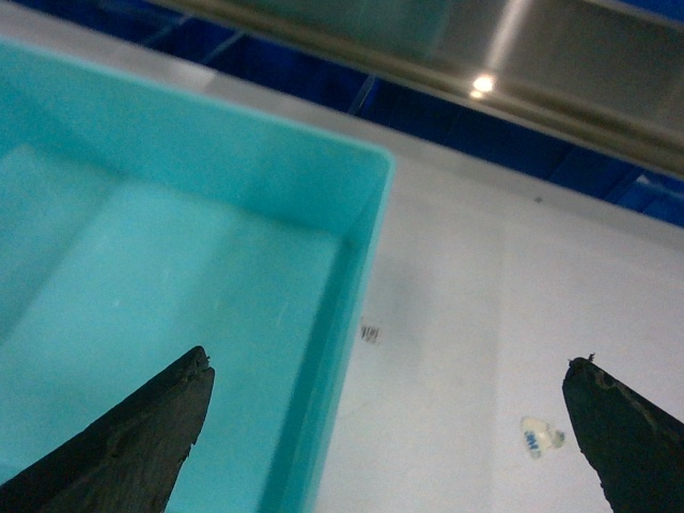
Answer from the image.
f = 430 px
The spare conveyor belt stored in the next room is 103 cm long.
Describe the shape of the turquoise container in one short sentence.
It is a rectangular open-topped box with a rounded corner.
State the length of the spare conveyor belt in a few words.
103 cm
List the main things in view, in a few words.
Turquoise bin, pale surface, metal bar, blue structure, scraps, dark gripper fingers
How far away from the viewer does the bin at (x=160, y=267) sit? Round it.
Roughly 33 cm.
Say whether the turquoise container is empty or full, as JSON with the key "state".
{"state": "empty"}
